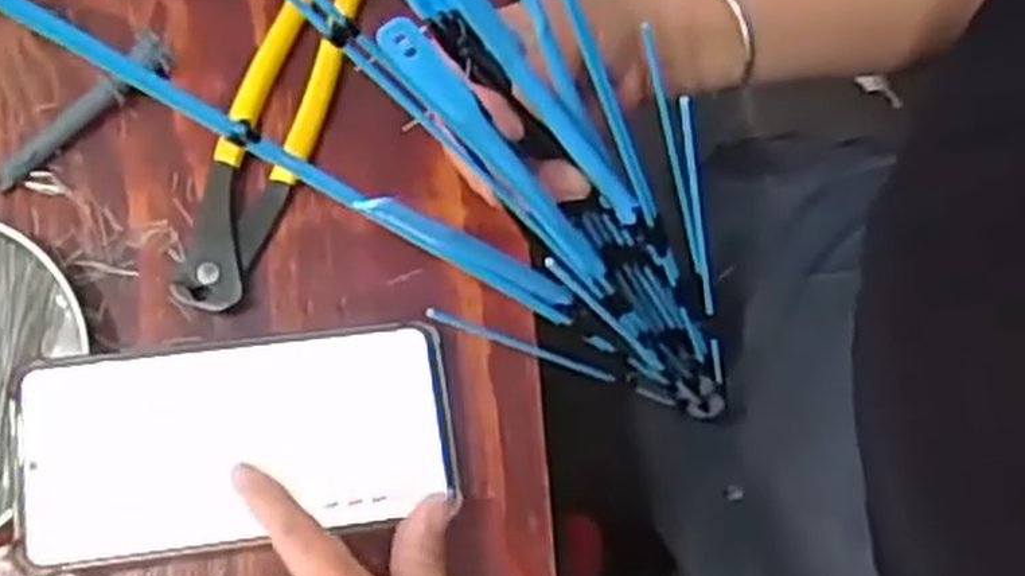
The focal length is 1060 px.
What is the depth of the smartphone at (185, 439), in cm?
40.0
